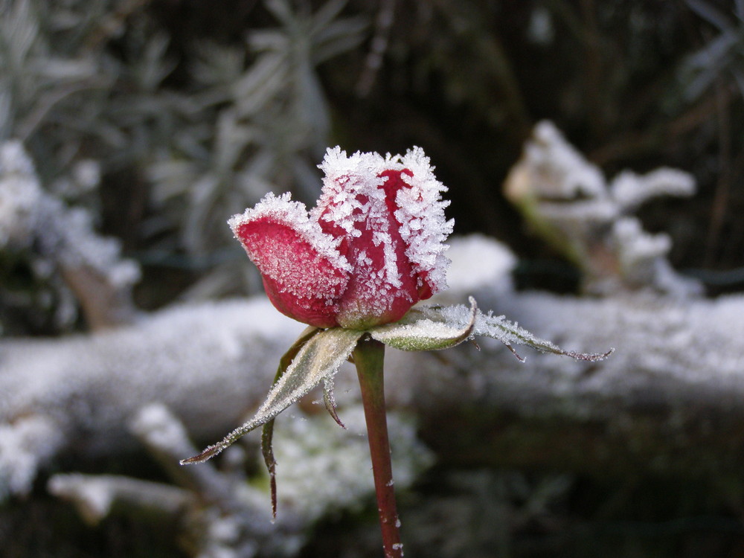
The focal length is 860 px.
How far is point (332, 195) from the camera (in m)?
0.121
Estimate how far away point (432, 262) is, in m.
0.122
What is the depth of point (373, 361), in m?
0.120
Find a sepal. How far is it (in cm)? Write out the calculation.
Position in the image: (294, 381)
Edges: (182, 464), (355, 330)
Size in pixels = sqrt((355 - 182)^2 + (464 - 330)^2) = 219 px
Actual size ≈ 3.0 cm
Depth = focal length * actual size / size in pixels = 860 * 3.0 / 219 = 11.8 cm
